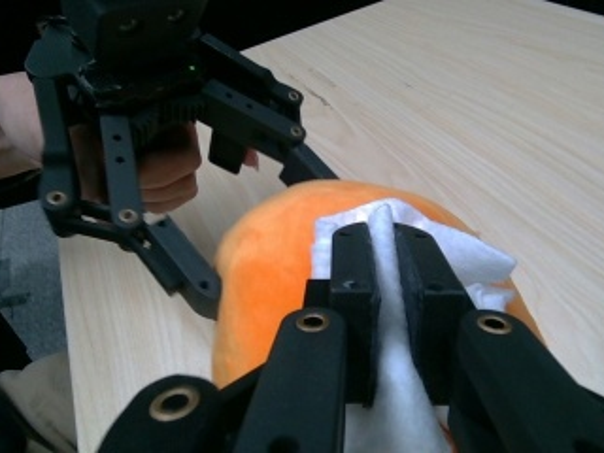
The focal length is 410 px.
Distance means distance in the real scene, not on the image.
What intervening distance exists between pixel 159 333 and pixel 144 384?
3.2cm

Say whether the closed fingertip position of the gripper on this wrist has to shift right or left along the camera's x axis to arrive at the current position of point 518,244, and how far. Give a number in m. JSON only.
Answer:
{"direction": "right", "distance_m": 0.118}

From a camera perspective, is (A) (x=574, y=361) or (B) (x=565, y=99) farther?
(B) (x=565, y=99)

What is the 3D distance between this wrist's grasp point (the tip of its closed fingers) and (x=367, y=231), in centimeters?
1.1

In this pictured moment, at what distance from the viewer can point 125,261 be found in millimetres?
305

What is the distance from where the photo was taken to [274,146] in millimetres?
194

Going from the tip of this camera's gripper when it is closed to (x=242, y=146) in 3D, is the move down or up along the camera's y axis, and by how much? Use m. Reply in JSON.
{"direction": "up", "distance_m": 0.049}

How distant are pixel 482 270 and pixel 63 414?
33.1cm

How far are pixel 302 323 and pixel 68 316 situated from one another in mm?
262

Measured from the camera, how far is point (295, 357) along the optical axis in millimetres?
61

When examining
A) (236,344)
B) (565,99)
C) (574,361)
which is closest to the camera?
(236,344)

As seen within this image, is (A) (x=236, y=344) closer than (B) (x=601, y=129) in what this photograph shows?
Yes

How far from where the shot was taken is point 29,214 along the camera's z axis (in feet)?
5.070

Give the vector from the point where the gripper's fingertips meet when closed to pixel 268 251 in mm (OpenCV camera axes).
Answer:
(-30, 2, 32)

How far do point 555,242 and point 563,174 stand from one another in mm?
69

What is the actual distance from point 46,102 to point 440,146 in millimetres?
270

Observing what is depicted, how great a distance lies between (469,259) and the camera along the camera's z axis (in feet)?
0.380

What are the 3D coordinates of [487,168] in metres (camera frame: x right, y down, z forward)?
(0.142, -0.044, 0.301)

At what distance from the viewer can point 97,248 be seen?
1.052ft

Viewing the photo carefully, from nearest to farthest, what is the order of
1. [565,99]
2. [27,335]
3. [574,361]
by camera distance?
[574,361] → [565,99] → [27,335]

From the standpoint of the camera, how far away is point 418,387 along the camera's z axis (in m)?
0.076

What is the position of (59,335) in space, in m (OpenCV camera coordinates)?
(-0.636, 0.287, 1.135)

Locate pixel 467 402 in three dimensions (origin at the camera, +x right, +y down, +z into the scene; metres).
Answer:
(0.027, 0.029, 0.065)

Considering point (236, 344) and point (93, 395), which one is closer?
point (236, 344)

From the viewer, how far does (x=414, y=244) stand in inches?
3.63

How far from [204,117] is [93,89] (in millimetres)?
48

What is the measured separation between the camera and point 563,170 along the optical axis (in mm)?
284
